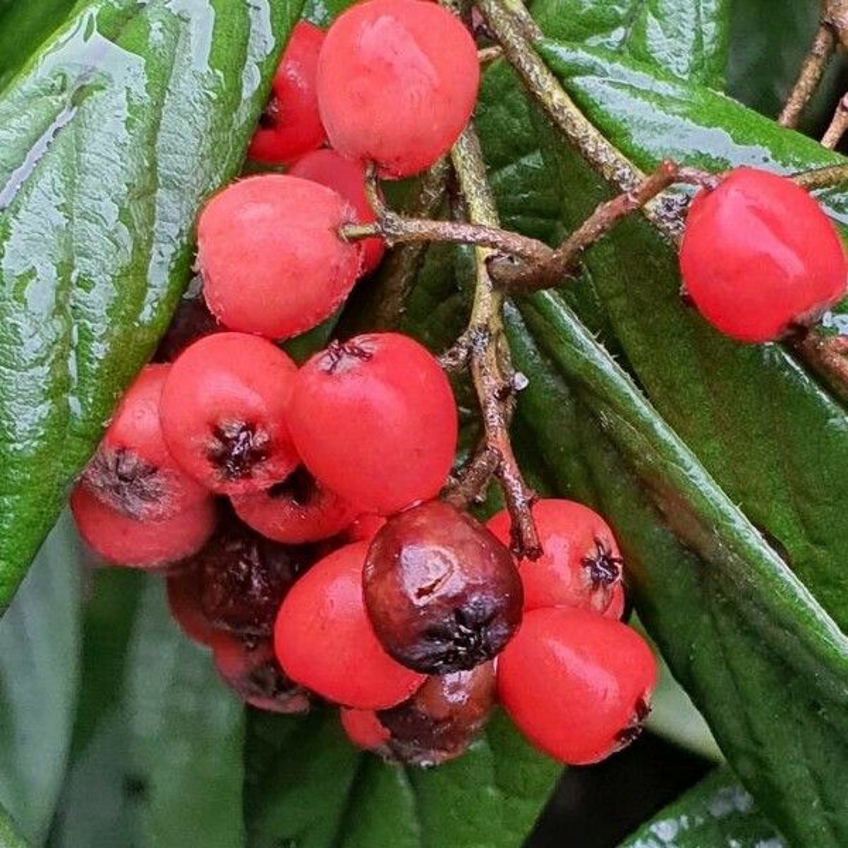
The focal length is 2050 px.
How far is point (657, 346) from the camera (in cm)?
8.4
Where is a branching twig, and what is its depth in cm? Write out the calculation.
Location: (493, 354)
Edges: (464, 133), (519, 553)
Apparent span = √((519 - 464)² + (553 - 133)²) = 424 px
True span ≈ 1.6 cm
Distance from the camera = focal length × true span / apparent span = 2050 × 1.6 / 424 = 7.7 cm
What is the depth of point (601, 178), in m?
0.082
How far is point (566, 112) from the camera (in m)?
0.082
